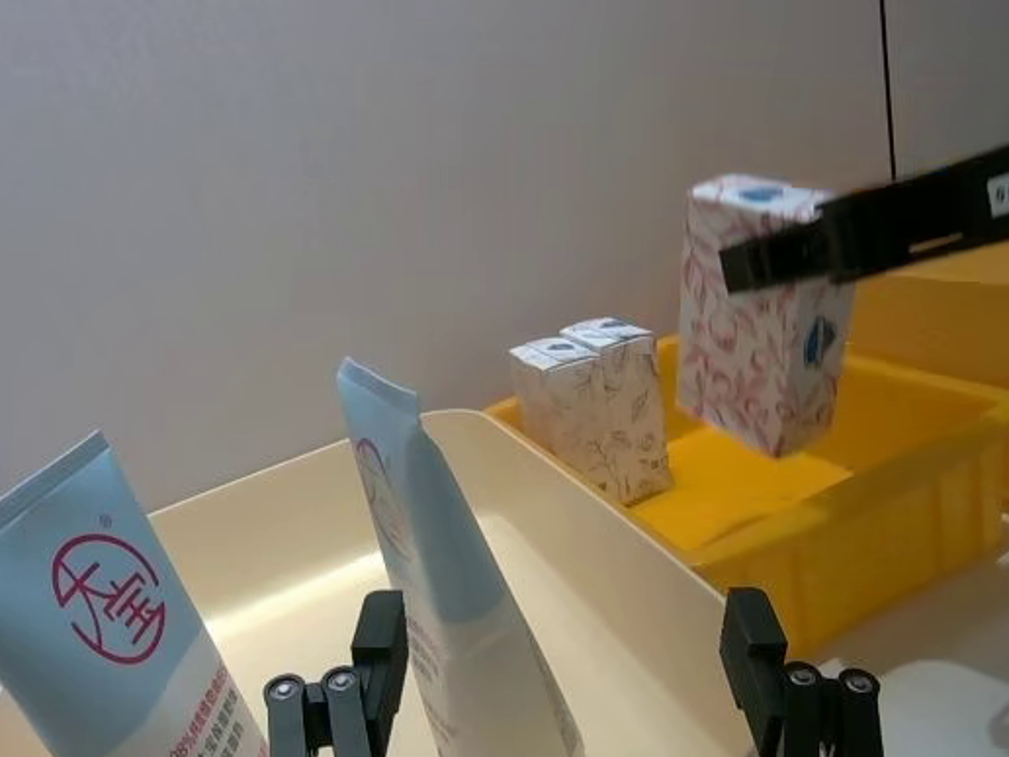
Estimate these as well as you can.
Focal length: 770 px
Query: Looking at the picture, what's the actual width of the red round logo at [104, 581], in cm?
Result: About 3.7 centimeters.
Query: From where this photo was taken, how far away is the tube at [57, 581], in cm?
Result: The depth is 19.4 centimeters.
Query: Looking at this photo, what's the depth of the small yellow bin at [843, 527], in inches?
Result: 11.8 inches from the camera.
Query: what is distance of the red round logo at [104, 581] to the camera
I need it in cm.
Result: It's about 21.0 centimeters away.
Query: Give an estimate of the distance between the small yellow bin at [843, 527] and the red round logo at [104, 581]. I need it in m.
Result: Looks like 0.254 meters.
